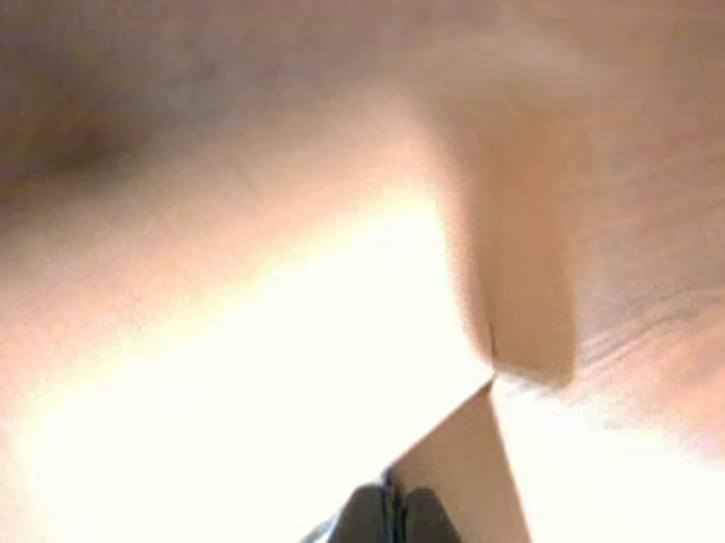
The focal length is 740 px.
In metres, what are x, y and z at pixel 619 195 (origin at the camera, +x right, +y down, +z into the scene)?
(0.188, -0.055, 0.525)

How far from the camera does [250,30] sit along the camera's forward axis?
32.7cm

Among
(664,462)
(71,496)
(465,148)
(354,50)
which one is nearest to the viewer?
(71,496)

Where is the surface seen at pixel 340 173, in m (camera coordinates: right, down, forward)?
(-0.010, -0.049, 0.365)

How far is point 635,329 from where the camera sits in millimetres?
554

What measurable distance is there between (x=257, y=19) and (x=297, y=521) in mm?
239

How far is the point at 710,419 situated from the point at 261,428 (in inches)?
18.79

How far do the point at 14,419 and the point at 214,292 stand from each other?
3.60 inches

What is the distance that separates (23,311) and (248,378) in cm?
10.2

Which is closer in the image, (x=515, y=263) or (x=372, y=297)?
(x=372, y=297)

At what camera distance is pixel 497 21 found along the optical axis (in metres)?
0.426

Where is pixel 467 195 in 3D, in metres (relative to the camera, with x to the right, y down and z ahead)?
(0.062, -0.044, 0.423)

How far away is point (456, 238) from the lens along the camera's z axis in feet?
1.381

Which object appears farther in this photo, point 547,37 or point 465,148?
point 547,37

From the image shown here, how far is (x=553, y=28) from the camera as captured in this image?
1.510ft

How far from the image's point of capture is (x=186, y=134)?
313 millimetres

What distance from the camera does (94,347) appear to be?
29.6 cm

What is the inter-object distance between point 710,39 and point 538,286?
294mm

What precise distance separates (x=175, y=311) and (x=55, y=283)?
5.0 centimetres

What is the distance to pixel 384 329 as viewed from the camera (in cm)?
39.1

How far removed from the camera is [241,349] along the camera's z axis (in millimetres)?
339

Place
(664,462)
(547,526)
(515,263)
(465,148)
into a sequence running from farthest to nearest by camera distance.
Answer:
(664,462), (547,526), (515,263), (465,148)

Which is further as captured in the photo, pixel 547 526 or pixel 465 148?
pixel 547 526
